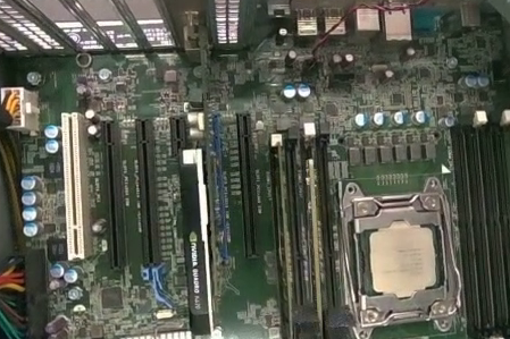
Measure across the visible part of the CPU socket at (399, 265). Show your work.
Real size ≈ 8.4 cm
Opposite edges: (388, 195), (409, 323)
Apparent size = √((409 - 388)² + (323 - 195)²) = 130 px
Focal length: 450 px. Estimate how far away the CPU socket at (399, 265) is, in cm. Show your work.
Depth = focal length · real size / apparent size = 450 · 8.4 / 130 = 29.1 cm
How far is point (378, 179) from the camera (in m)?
0.30
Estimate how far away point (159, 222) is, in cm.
27.6
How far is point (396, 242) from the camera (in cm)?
28.9
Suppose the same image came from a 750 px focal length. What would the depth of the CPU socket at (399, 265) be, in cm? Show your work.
Depth = focal length · real size / apparent size = 750 · 8.4 / 130 = 48.5 cm
